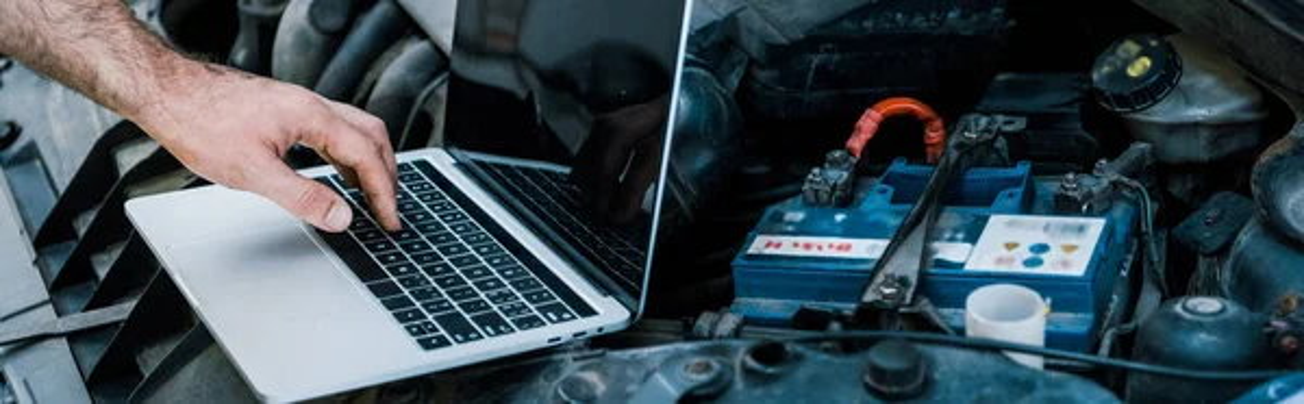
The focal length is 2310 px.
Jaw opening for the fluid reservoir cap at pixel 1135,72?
approximately 0.06 m
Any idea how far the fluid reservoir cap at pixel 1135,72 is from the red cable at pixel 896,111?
approximately 0.16 m
